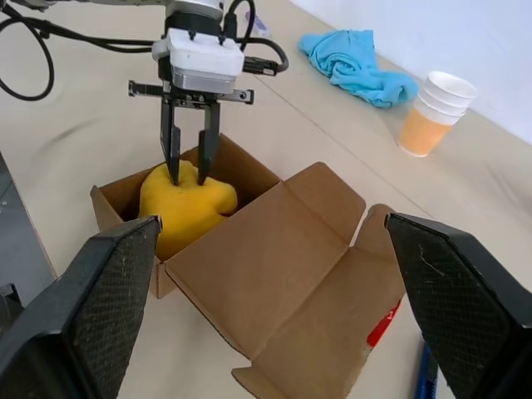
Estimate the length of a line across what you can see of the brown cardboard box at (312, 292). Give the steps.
Physical size ≈ 13.7 cm
Edges: (207, 233), (373, 327)
Apparent size = √((373 - 207)² + (327 - 233)²) = 191 px
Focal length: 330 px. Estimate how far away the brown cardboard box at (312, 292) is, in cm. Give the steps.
Depth = focal length · physical size / apparent size = 330 · 13.7 / 191 = 23.7 cm
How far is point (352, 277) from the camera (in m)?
0.264
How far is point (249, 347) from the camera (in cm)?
20.9
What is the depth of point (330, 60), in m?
0.636
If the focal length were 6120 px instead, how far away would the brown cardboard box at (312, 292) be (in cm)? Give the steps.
Depth = focal length · physical size / apparent size = 6120 · 13.7 / 191 = 439.0 cm
